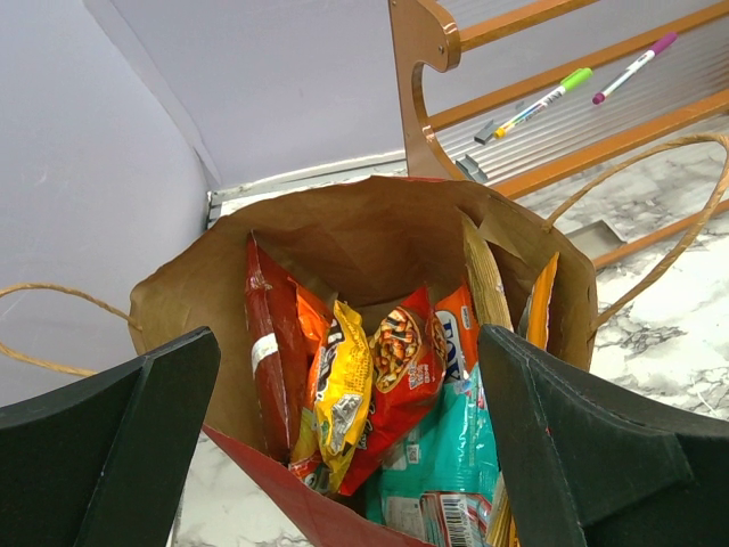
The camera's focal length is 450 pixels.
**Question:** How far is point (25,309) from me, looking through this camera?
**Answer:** 34.4 centimeters

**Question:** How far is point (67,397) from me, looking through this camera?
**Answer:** 8.5 centimeters

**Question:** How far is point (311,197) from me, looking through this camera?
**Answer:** 31.9 centimeters

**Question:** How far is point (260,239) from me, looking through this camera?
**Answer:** 36.6 centimeters

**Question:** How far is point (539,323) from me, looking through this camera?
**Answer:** 24.6 centimeters

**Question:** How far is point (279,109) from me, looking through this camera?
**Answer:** 63.3 centimeters

